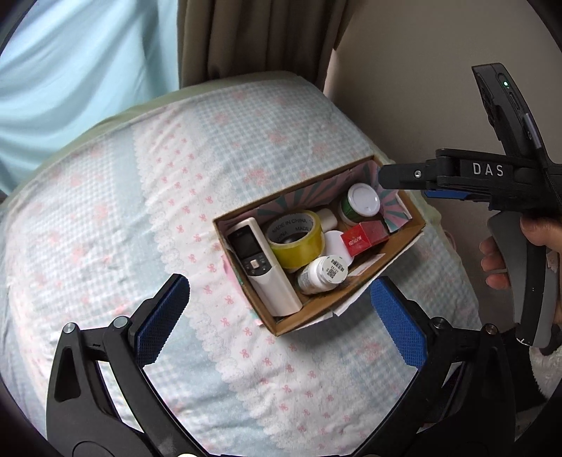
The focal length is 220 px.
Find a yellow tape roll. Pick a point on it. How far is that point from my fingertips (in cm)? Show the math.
Where the fingertips would meet: at (281, 271), depth ≈ 13.1 cm
Yellow tape roll: at (293, 249), depth ≈ 30.0 cm
Ahead = object depth − fingertip depth = 30.0 − 13.1 = 16.9 cm
Right of the fingertips ≈ 1.7 cm
Down from the fingertips ≈ 1.4 cm
Distance = √(ahead² + right² + down²) = √(16.9² + 1.7² + 1.4²) = 17.0 cm
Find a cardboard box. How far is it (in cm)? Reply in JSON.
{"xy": [355, 172], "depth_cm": 39.2}
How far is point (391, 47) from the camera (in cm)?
46.5
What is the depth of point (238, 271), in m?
0.265
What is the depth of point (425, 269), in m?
0.392
